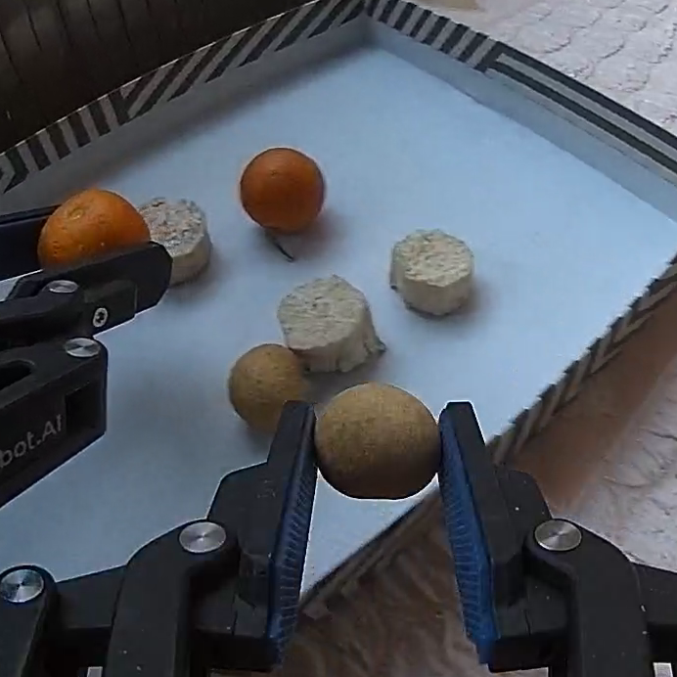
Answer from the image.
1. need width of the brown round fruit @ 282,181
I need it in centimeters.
3.1 cm.
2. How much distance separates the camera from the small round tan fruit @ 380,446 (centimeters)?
10.9 cm.
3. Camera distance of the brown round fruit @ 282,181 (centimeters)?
21.4 cm.
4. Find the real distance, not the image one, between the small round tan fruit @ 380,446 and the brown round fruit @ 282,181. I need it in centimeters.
12.8 cm.
